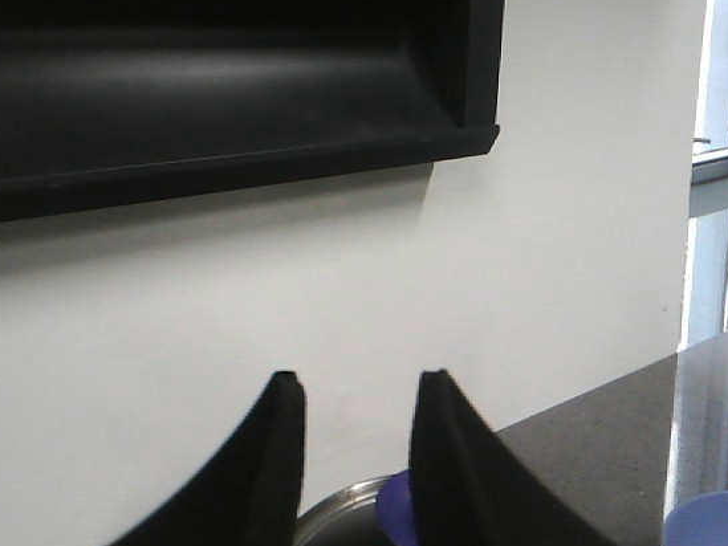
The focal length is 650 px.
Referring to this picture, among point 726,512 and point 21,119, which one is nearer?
point 21,119

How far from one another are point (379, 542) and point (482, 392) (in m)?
0.344

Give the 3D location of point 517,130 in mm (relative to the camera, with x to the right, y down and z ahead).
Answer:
(143, -133, 602)

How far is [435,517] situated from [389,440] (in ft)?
1.754

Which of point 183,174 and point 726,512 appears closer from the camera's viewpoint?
point 183,174

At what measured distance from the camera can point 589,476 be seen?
62.0 centimetres

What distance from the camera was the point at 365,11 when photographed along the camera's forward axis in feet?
1.540

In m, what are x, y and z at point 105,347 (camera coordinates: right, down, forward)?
(-0.174, 0.050, 0.445)

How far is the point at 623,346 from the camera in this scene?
77.6cm

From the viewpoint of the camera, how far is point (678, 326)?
82.7cm

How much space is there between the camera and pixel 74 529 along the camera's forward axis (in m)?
0.470

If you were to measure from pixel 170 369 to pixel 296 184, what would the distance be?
16.2 cm

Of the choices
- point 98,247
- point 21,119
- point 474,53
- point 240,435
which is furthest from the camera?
point 474,53

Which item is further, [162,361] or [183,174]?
[162,361]

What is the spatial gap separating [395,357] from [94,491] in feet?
0.850

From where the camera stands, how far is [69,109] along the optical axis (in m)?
0.351

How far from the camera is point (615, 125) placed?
67.1 centimetres

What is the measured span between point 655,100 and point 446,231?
301 mm

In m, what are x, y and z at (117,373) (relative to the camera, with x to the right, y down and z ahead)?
(-0.169, 0.068, 0.455)

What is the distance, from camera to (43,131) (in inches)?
13.45

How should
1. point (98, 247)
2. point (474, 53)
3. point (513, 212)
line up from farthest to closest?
point (513, 212)
point (474, 53)
point (98, 247)

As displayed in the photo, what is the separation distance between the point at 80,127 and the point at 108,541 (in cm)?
30.4

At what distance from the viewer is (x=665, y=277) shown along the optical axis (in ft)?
2.573
